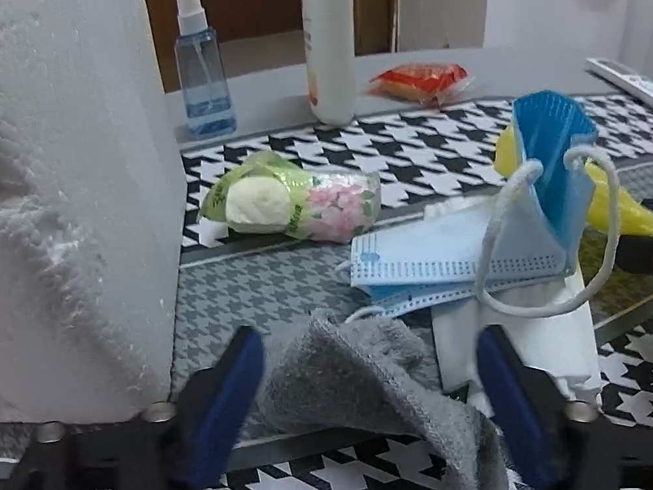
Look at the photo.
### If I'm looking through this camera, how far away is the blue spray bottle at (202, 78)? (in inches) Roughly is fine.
Looks like 11 inches.

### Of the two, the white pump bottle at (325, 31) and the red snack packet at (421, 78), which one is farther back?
The red snack packet is farther.

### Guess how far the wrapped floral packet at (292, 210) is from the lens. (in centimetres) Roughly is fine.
That's 20 centimetres.

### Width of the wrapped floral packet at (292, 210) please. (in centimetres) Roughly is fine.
Roughly 4 centimetres.

